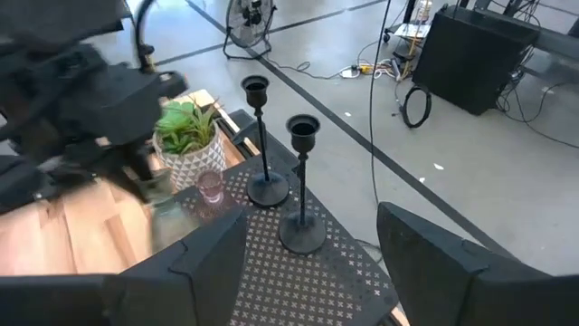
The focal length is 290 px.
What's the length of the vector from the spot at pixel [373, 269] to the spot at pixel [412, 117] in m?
2.041
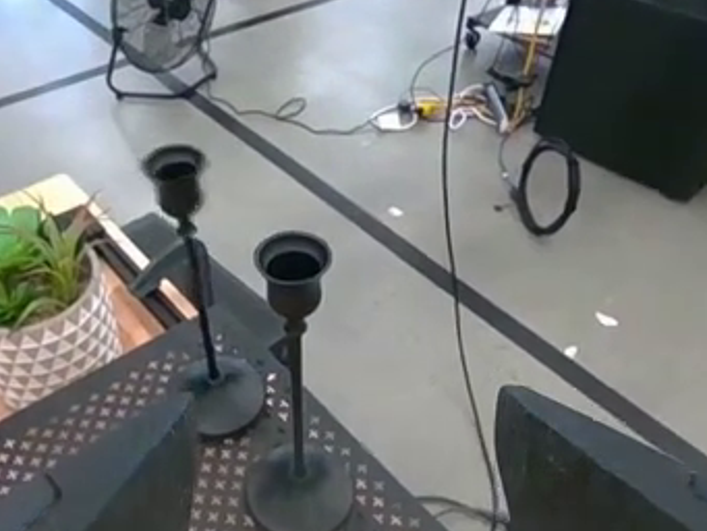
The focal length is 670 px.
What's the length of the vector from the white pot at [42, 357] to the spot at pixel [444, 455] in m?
1.244
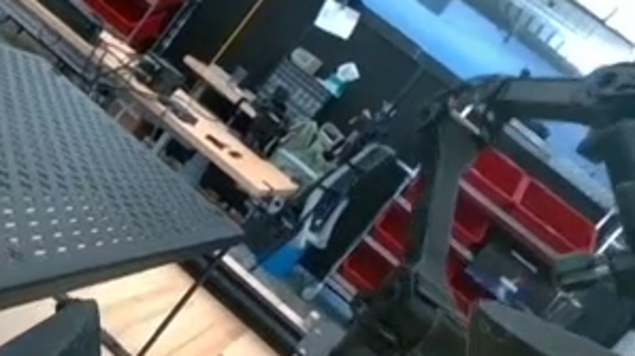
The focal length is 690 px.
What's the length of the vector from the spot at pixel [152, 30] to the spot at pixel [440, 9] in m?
1.949
